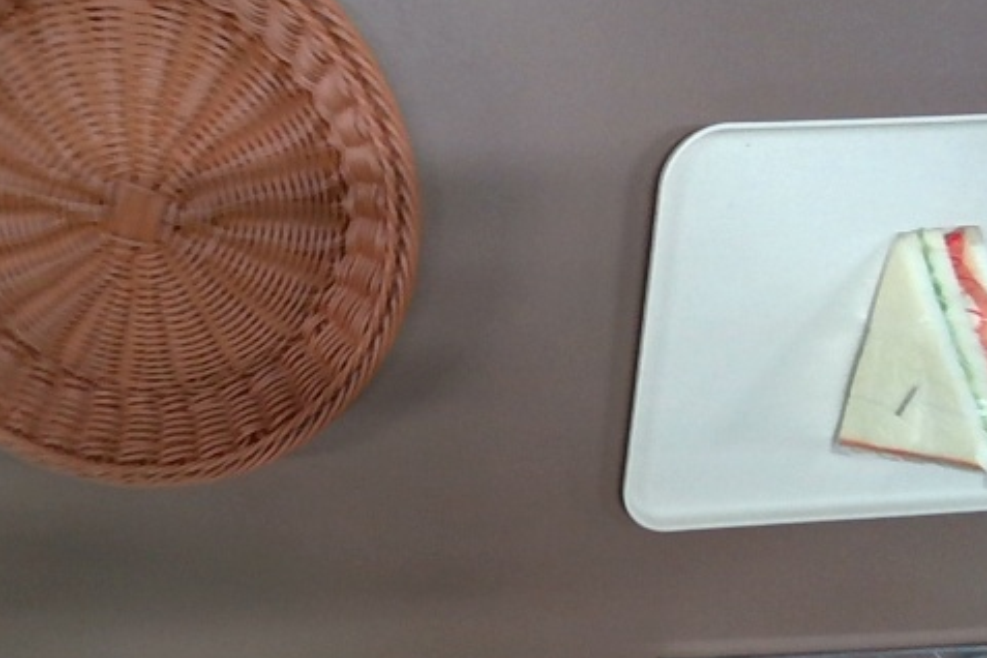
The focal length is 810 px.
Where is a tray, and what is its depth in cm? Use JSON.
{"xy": [781, 216], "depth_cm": 46.9}
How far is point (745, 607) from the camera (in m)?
0.60
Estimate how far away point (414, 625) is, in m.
0.59
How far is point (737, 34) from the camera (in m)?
0.42
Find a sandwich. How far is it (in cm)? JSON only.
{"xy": [938, 392], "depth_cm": 45.0}
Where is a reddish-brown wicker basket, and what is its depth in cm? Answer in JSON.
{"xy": [114, 147], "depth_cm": 42.0}
